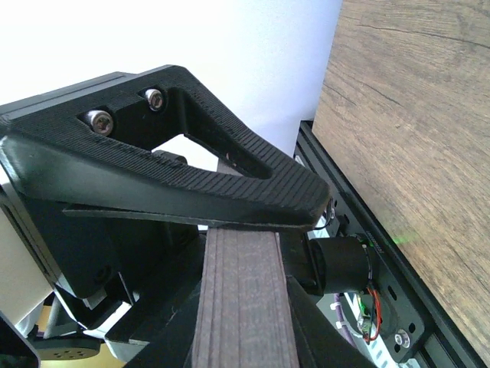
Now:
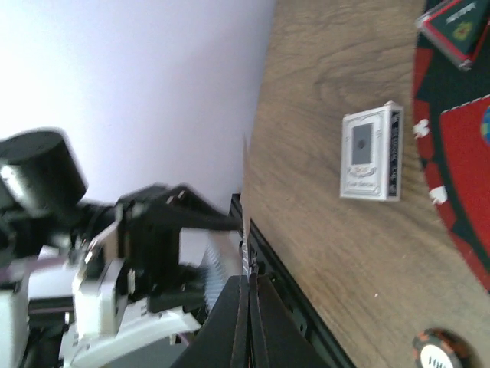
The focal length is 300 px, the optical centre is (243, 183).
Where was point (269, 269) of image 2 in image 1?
[356, 229]
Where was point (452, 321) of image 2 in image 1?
out of view
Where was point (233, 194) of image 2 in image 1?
[303, 120]
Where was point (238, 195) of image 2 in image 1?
[310, 121]
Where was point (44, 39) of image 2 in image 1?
out of view
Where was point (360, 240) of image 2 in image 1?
out of view
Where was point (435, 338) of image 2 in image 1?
out of view
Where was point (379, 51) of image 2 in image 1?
out of view
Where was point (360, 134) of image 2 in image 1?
out of view
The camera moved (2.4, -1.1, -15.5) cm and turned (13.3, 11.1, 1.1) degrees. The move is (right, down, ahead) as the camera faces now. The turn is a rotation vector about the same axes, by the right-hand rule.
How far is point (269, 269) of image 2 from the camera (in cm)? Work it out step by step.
In image 1: (356, 229)
Lens distortion: small
Without the rotation = (356, 229) rotated by (-13.3, -11.1, -1.1) degrees = (300, 298)
Shift in x = 300 - 269 = 31 px
Pixels from centre = 300 - 243 = 57 px
Depth = (focal length · move right - pixels from centre · move ahead) / shift = (300 · 2.4 - 57 · (-15.5)) / 31 = (720 - (-883.5)) / 31 = 1603.5 / 31 = 51.7 cm
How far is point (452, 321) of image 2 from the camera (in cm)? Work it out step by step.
In image 1: out of view, so can't triangulate
Depth by eye ≈ 23.0 cm
